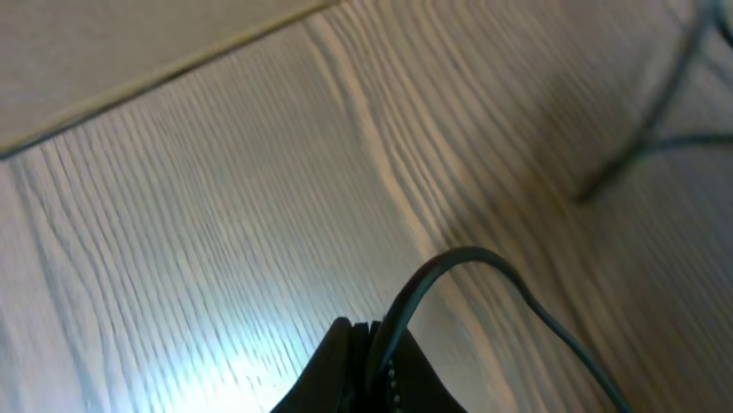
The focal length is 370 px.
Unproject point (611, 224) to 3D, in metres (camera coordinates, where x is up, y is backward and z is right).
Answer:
(-0.010, -0.204, 0.134)

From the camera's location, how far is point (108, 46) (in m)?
0.227

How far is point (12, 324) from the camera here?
0.205m

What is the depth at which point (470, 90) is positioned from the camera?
0.723 ft

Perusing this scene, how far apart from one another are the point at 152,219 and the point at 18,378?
10.7 cm

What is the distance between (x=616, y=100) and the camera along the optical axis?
0.217 metres

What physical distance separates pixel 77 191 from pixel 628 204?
31.7 cm

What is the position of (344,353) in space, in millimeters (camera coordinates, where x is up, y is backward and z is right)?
(-29, -73, -5)

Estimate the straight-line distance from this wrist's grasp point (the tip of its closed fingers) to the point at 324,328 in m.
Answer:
0.110

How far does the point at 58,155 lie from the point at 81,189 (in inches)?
1.06

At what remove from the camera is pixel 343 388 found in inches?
2.69

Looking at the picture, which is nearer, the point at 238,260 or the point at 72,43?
the point at 238,260

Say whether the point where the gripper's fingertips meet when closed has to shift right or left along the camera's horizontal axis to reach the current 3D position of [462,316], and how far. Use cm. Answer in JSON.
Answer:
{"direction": "right", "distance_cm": 5.0}

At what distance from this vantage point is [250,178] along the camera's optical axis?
8.46 inches

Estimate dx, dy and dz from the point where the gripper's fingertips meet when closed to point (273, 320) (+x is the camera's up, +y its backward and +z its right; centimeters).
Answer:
(-2.7, -10.5, -5.1)

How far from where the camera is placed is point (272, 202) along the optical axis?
8.35 inches

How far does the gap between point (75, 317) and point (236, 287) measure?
9.2 centimetres

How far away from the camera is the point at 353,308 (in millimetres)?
200

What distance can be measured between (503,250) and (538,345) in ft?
0.171

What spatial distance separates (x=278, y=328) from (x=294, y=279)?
27mm

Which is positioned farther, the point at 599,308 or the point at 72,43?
the point at 72,43

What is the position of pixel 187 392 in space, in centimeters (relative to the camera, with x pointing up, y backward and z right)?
(-9.8, -19.5, -9.6)

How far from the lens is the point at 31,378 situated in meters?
0.199

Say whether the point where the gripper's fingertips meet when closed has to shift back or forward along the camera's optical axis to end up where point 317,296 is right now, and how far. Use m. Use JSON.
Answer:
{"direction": "forward", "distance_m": 0.106}
